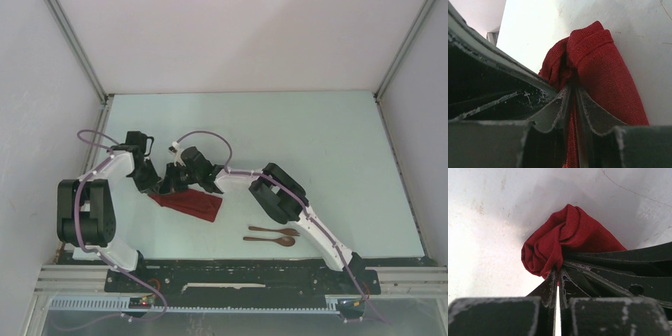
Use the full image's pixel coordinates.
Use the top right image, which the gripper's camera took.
What's the sideways correction so the jaws line up with the napkin at 602,71 (meters)? Count right as positive.
0.019
